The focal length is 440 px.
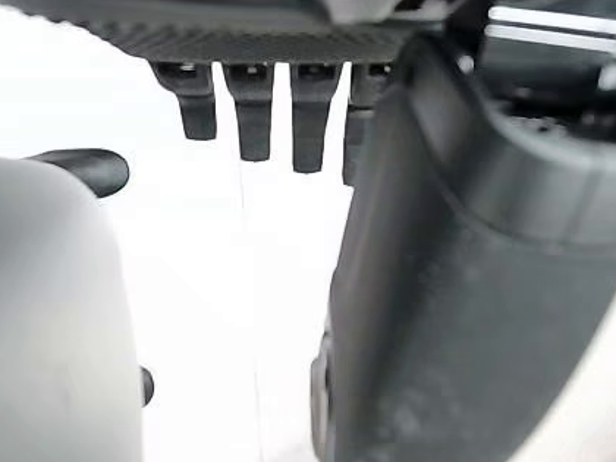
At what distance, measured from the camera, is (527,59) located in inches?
2.25

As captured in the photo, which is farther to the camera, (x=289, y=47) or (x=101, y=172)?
(x=101, y=172)

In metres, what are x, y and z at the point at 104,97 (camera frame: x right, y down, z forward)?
(-0.242, -0.160, 0.504)

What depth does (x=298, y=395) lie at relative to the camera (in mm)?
673

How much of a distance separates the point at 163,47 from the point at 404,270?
0.056 meters

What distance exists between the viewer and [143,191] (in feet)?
1.761

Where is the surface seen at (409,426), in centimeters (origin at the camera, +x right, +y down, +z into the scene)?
(1.6, 3.1, 7.6)

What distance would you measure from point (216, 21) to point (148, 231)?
0.521 m

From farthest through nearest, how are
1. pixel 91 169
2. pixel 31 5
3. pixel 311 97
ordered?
pixel 91 169
pixel 311 97
pixel 31 5

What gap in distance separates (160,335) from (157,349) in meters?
0.019

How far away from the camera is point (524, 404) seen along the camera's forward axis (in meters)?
0.072

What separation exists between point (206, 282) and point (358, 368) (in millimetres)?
532

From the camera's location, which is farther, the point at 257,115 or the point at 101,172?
the point at 101,172

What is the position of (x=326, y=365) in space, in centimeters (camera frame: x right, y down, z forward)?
(0.4, 2.7, 9.3)

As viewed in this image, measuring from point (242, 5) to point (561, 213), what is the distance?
46 mm

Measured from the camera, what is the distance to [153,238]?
0.549m

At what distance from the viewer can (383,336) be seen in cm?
7.2

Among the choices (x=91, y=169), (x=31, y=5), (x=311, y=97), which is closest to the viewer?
(x=31, y=5)

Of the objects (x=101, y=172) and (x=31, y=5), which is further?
(x=101, y=172)

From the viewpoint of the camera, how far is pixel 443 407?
7.4cm

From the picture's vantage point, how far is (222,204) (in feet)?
1.928

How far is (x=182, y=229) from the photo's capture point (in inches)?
22.26
